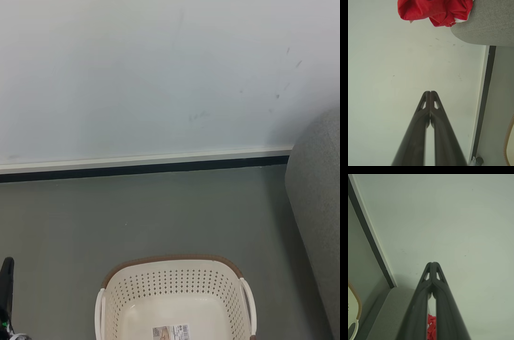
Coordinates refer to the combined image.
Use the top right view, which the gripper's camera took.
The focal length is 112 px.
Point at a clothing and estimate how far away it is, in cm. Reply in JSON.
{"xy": [435, 9], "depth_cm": 21.7}
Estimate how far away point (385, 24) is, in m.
0.51
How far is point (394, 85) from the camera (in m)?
0.65
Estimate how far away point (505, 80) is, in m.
0.59
